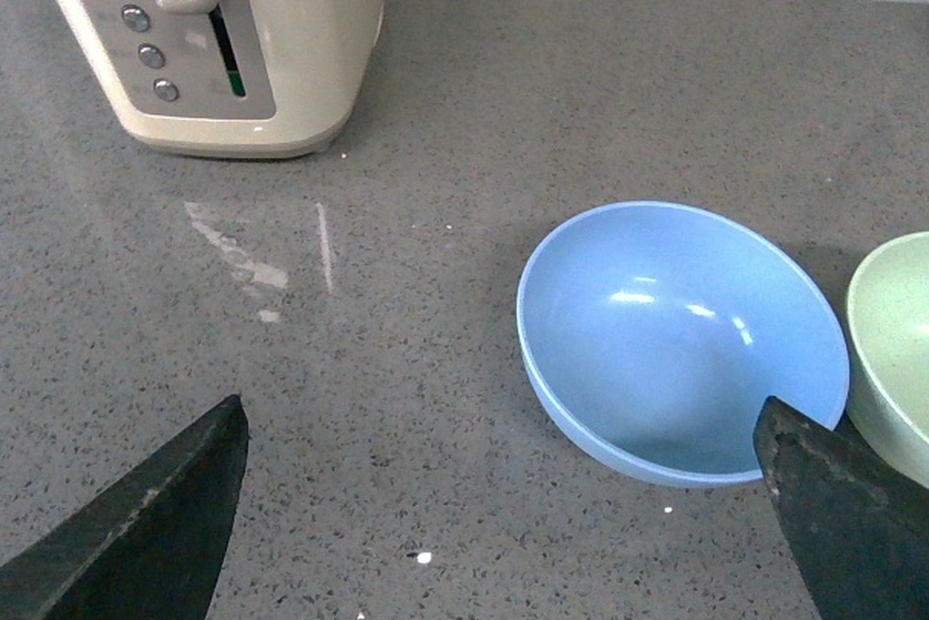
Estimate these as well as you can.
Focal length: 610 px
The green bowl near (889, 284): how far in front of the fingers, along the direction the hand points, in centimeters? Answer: 16.4 cm.
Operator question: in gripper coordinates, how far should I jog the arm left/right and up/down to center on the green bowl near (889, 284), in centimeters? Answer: Right 19.8 cm; down 6.7 cm.
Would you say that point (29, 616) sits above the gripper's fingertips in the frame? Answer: No.
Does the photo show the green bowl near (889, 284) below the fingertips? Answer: No.
